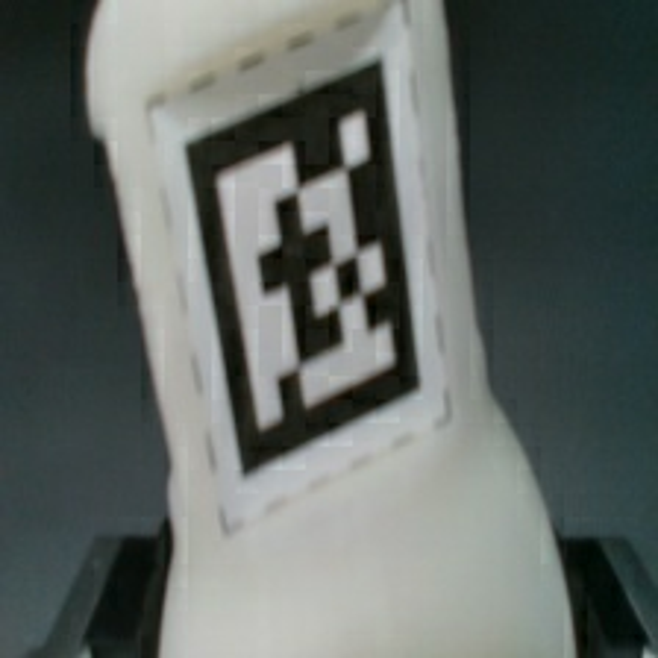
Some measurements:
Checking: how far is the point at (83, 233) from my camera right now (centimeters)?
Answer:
11.0 centimeters
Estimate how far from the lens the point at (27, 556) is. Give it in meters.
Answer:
0.120 meters
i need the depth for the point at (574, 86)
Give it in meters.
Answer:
0.124 meters
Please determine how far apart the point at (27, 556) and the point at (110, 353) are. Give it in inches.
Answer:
1.5 inches
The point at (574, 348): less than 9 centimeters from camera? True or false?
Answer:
false
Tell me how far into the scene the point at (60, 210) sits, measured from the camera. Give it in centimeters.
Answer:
10.8 centimeters
